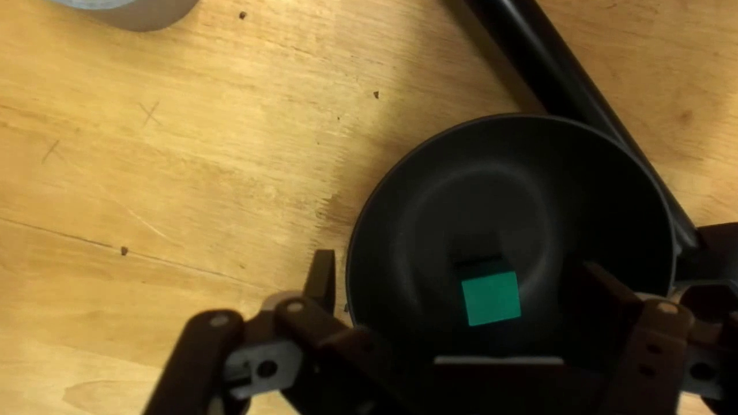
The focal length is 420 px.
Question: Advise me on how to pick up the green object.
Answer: Lower the open gripper over it, close gently on opposite sides, and lift straight up to clear the rim of the bowl.

Question: How far back from the lens is the surface at <79, 271> in inches?
Answer: About 11.3 inches

Question: Guess how far the small green block located at <492, 298> is from the lens. I need it in inches.
Answer: About 10.0 inches

Question: Looking at this photo, what's the depth of the surface at <377, 277> in inches?
Answer: About 10.1 inches

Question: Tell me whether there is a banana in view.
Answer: No, there is no banana in view.

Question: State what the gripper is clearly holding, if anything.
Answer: Nothing clearly held

